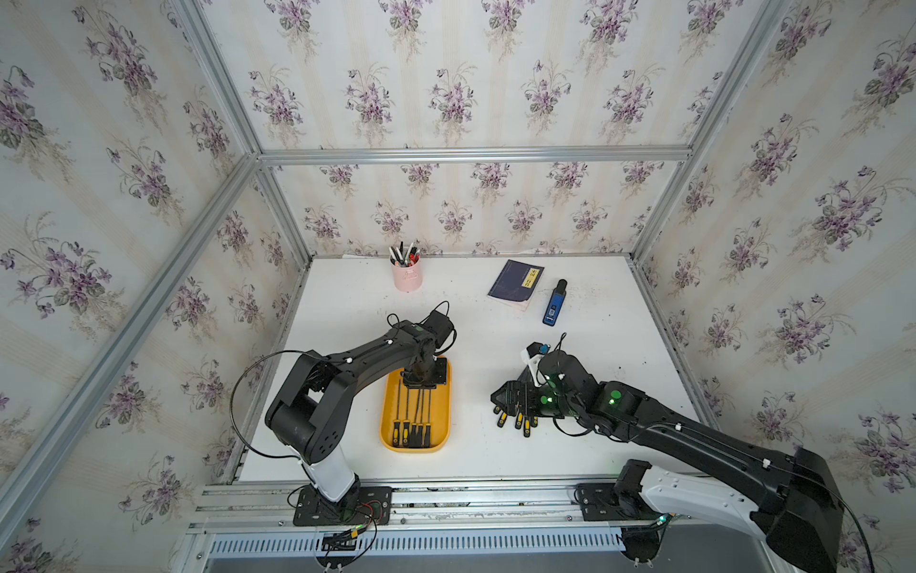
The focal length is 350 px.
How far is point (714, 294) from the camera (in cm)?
92.7
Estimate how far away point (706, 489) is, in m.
0.548
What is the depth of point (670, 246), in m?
1.111
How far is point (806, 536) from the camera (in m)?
0.398
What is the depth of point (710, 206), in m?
0.941
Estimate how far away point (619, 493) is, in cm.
67.8
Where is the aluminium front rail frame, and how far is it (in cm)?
(485, 529), 72.0 cm
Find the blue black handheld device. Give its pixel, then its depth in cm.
(555, 303), 106.0 cm
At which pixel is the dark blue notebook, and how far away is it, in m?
(515, 286), 1.131 m
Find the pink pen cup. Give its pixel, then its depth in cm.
(411, 277), 106.9 cm
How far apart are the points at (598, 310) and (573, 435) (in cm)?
55.9
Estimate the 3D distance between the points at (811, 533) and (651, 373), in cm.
57.9
